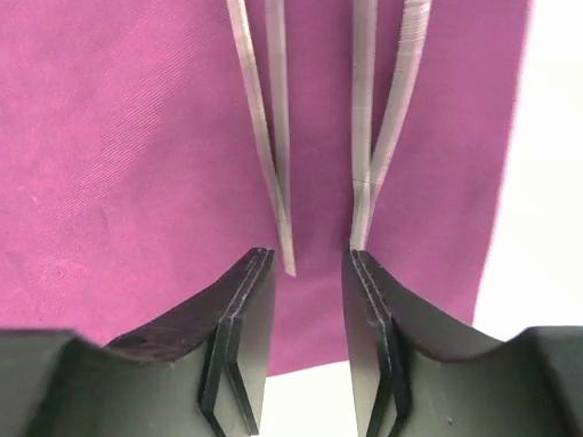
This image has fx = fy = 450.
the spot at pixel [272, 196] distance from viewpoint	15 cm.
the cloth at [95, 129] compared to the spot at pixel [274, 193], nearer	The cloth at [95, 129].
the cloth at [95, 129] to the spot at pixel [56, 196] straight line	3 cm.
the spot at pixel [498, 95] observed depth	14 cm.
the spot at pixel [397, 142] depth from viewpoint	15 cm.
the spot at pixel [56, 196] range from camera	14 cm.
